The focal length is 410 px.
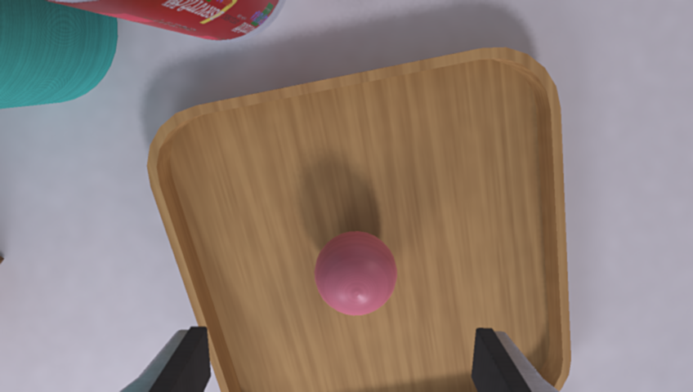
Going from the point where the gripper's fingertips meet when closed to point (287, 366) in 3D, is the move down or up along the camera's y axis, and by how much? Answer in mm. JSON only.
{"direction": "down", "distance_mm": 57}

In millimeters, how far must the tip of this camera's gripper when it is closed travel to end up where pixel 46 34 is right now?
160

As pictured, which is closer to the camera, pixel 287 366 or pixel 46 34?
pixel 46 34

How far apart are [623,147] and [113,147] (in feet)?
0.896

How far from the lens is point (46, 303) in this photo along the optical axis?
24.6 centimetres

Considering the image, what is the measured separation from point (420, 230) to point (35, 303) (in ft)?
0.765

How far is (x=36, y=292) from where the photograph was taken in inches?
9.60

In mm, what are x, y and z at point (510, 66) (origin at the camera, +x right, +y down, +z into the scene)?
(81, -64, 205)

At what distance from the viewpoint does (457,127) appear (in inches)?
8.40

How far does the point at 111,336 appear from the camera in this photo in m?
0.253

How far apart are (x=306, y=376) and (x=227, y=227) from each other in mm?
108

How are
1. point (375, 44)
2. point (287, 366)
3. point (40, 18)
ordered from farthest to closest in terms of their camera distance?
point (287, 366), point (375, 44), point (40, 18)

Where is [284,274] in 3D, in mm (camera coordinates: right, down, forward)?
(-36, 45, 237)

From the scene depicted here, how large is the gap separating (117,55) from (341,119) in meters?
0.116

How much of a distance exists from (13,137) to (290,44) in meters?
0.155

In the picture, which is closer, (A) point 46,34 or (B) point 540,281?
(A) point 46,34

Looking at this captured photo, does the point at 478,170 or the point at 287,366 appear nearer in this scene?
the point at 478,170

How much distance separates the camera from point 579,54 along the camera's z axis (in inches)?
8.11

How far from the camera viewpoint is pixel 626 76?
0.686ft

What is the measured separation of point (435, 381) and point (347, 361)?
0.057 metres

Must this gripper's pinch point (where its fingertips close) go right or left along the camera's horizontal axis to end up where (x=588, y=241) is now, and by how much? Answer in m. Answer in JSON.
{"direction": "right", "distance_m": 0.141}

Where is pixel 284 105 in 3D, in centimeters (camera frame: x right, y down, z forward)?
(-3.2, -4.6, 21.0)

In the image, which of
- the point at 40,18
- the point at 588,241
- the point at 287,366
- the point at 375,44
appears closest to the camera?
the point at 40,18

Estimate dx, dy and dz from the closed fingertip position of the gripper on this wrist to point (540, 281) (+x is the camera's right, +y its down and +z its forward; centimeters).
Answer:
(11.4, 0.1, 11.0)

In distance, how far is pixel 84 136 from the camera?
0.217 metres

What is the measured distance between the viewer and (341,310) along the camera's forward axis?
0.202 meters

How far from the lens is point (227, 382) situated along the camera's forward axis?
24.2 cm
